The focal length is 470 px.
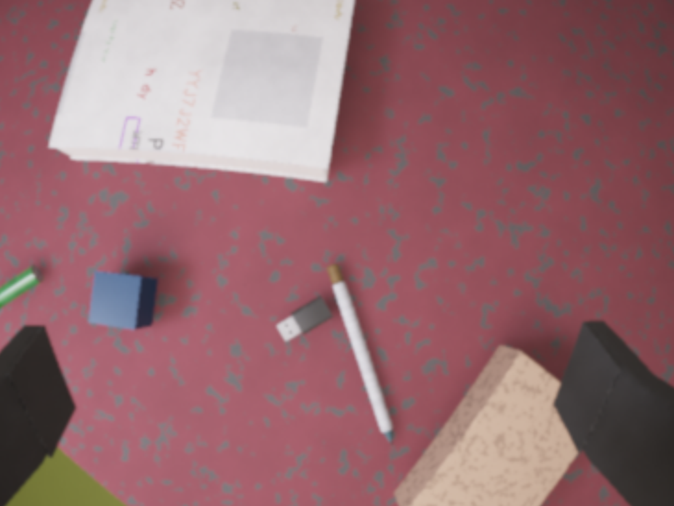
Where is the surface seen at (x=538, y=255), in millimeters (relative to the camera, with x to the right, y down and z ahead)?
(146, -1, 321)

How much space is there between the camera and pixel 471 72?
331 mm

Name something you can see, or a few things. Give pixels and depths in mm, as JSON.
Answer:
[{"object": "book", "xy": [207, 78], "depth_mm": 287}, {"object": "plug", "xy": [305, 318], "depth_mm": 302}, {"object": "pen", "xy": [361, 349], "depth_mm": 301}, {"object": "cube", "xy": [122, 300], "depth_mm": 272}, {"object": "box", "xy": [492, 458], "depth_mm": 269}, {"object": "battery", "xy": [15, 287], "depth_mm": 288}]

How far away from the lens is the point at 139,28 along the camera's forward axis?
289 millimetres

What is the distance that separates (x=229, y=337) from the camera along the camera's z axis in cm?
30.6

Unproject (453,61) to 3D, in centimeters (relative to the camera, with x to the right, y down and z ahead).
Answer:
(8.8, -14.7, 33.1)

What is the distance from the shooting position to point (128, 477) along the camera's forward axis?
29.3 cm

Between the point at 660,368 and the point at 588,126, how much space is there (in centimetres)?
20.6

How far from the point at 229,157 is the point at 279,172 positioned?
1.52 inches

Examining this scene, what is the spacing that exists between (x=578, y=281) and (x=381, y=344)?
0.16 meters

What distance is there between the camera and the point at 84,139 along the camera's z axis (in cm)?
28.0

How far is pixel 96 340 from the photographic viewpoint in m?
0.30

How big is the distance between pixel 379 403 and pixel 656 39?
419mm

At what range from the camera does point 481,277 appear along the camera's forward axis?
12.49 inches

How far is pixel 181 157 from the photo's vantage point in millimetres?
300
